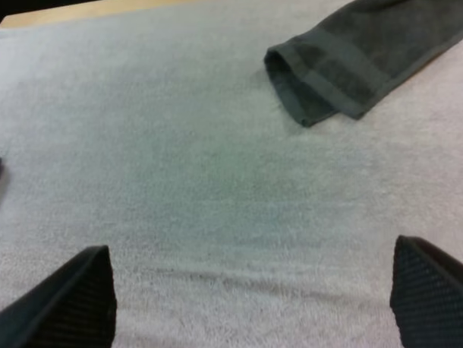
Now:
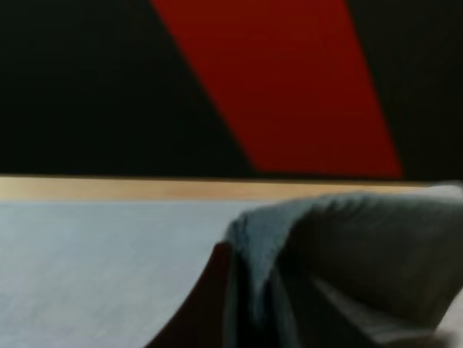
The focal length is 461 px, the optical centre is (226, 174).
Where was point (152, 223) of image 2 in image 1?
[257, 0]
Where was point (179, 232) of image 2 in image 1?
[278, 2]
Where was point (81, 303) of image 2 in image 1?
[204, 58]
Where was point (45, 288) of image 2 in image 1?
[178, 53]
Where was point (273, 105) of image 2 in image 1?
out of view
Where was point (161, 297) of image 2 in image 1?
[263, 46]
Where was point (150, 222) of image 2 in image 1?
[255, 0]
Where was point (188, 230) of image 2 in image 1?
out of view
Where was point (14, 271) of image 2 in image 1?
[157, 47]
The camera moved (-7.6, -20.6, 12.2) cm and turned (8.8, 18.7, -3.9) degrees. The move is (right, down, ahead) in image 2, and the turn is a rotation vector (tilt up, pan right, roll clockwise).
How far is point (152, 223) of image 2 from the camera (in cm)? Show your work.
Same point in image 1: (257, 0)
Lens distortion: small
Without the rotation = (257, 0) rotated by (-8.8, -18.7, 3.9) degrees = (115, 71)
Parallax in y = 71 − 223 = -152 px
Pixels from centre = 71 − 174 = -103 px
Depth = (focal length × move down − pixels from centre × move ahead) ÷ parallax = (461 × (-20.6) − (-103) × 12.2) ÷ (-152) = (-9496.6 − (-1256.6)) ÷ (-152) = -8240 ÷ (-152) = 54.2 cm
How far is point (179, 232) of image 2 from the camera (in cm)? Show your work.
Same point in image 1: (278, 2)
Lens distortion: small
Without the rotation = (278, 2) rotated by (-8.8, -18.7, 3.9) degrees = (136, 76)
Parallax in y = 76 − 232 = -156 px
Pixels from centre = 76 − 174 = -98 px
Depth = (focal length × move down − pixels from centre × move ahead) ÷ parallax = (461 × (-20.6) − (-98) × 12.2) ÷ (-156) = (-9496.6 − (-1195.6)) ÷ (-156) = -8301 ÷ (-156) = 53.2 cm
